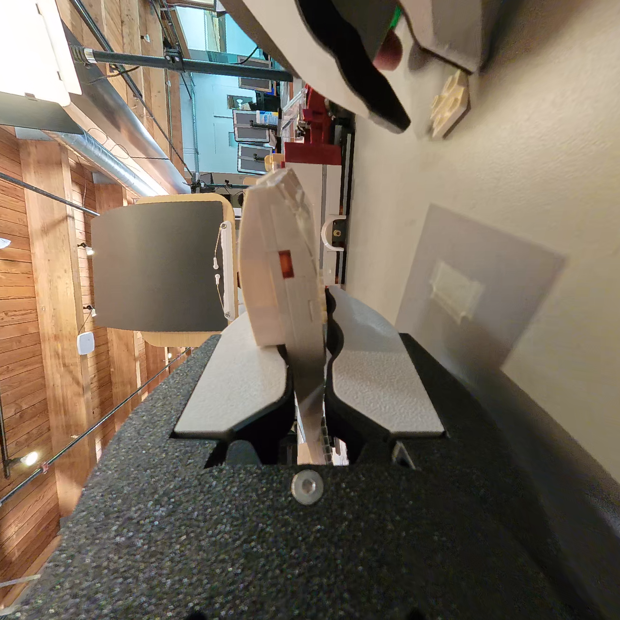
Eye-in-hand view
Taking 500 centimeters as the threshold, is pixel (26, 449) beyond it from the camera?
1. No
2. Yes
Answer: 1.
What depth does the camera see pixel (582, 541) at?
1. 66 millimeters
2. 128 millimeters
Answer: 1.
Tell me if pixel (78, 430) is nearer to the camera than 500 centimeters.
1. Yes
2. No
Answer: 1.
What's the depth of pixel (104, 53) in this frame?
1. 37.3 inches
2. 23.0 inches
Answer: 2.
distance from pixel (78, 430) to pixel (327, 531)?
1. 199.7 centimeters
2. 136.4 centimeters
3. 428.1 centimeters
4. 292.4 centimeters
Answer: 3.
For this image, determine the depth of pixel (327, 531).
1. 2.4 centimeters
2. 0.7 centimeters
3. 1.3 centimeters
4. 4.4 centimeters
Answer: 4.
